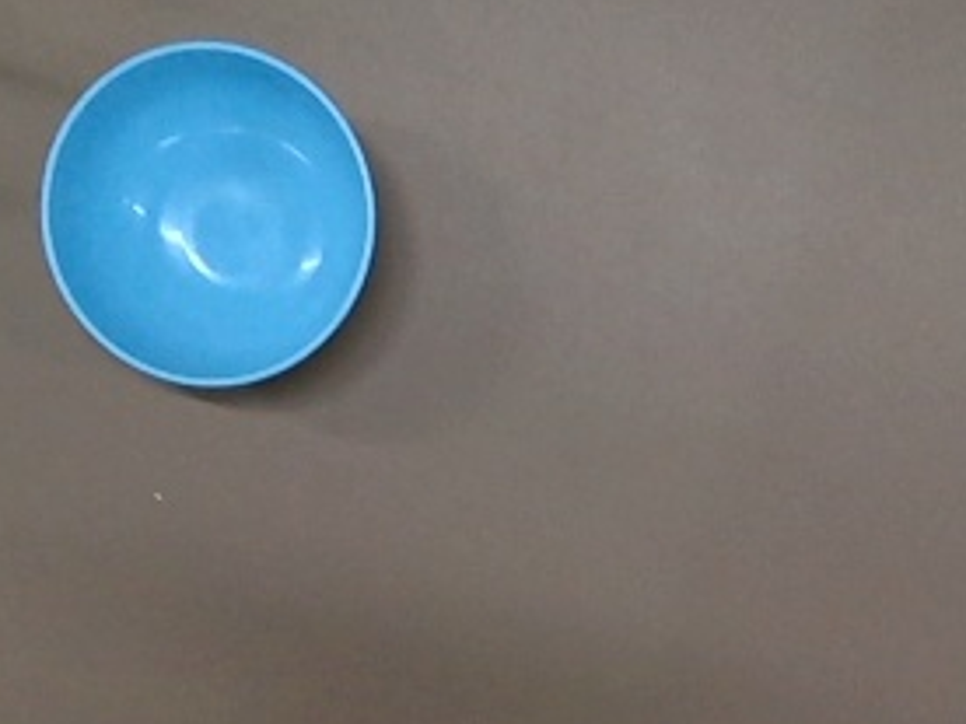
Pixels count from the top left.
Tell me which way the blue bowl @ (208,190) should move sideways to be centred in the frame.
right
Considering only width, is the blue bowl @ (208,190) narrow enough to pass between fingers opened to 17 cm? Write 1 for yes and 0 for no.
1
